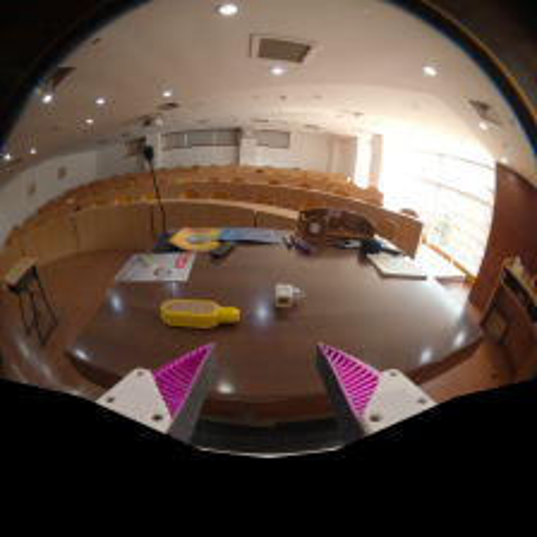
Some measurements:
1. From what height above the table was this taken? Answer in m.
0.331 m
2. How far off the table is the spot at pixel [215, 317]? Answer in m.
0.029 m
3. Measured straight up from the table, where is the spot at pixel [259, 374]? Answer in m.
0.000 m
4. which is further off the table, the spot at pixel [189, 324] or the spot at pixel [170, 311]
The spot at pixel [170, 311]
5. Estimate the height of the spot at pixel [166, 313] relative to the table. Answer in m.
0.035 m
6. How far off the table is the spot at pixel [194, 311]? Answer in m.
0.036 m
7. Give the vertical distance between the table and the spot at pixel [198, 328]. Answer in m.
0.000 m
